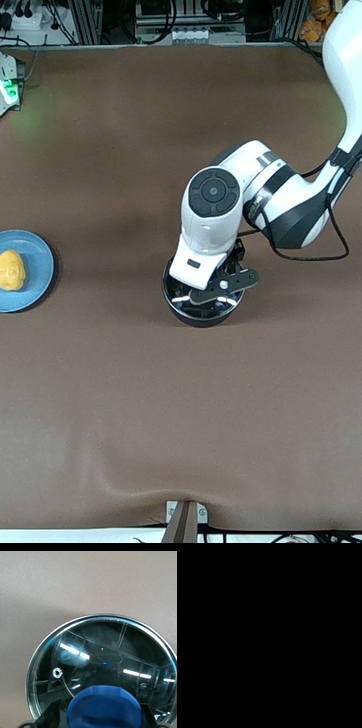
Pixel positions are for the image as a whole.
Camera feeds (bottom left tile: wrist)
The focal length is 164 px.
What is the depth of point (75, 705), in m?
0.125
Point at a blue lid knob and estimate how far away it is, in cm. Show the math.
Pixel: (104, 717)
Edges: (66, 714), (142, 719)
Size in pixels = √((142 − 66)² + (719 − 714)²) = 76 px
Physical size ≈ 6.1 cm
Distance = focal length × physical size / size in pixels = 164 × 6.1 / 76 = 13.2 cm
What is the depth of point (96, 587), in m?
0.235
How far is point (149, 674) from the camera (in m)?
0.175
